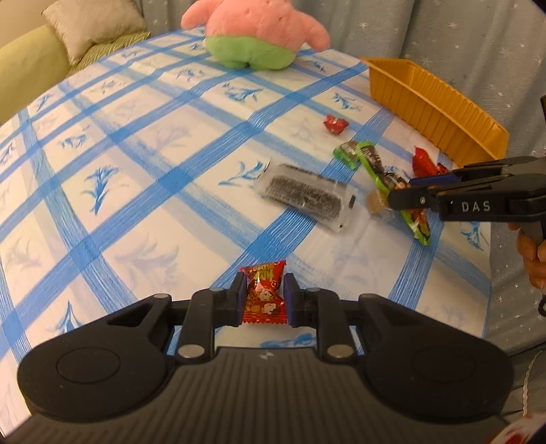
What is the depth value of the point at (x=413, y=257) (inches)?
around 8.2 in

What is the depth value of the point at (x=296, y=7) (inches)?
around 21.6 in

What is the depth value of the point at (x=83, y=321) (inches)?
around 5.8 in

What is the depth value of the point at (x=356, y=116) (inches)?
around 13.1 in

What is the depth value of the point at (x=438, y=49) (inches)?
around 16.4 in

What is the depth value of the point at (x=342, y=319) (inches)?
around 3.0 in

